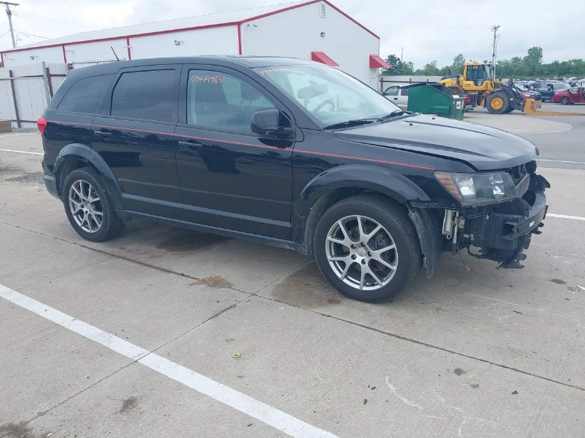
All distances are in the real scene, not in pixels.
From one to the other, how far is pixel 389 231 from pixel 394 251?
172 mm

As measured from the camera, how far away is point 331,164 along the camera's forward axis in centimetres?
394

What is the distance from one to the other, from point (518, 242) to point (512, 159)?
0.62 m

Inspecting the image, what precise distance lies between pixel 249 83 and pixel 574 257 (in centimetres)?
339

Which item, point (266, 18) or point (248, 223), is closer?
point (248, 223)

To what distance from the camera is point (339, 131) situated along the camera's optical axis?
4044mm

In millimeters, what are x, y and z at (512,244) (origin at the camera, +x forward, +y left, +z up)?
(3654, -1545, -179)

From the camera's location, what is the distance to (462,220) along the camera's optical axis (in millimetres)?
3677

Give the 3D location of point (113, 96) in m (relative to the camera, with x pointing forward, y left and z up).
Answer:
(5.24, 1.81, 1.24)

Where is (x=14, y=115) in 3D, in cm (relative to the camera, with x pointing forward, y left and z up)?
(1924, 1032, 385)

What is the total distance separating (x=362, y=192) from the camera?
3976mm

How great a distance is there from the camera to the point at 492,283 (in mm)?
4324

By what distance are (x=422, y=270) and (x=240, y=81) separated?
88.5 inches

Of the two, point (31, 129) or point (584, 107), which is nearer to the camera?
point (31, 129)

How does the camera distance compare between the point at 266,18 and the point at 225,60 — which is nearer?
the point at 225,60

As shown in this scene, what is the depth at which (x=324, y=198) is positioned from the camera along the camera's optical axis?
13.3 feet

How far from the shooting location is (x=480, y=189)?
355 centimetres

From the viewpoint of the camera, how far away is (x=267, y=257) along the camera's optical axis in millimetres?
5089

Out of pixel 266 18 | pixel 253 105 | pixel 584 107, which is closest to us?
pixel 253 105

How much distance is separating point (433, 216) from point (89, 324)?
2653 millimetres

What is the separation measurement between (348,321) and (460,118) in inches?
646

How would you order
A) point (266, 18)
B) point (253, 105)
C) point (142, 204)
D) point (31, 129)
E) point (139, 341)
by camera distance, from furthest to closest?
point (266, 18), point (31, 129), point (142, 204), point (253, 105), point (139, 341)

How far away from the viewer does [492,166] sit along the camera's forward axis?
3.61m
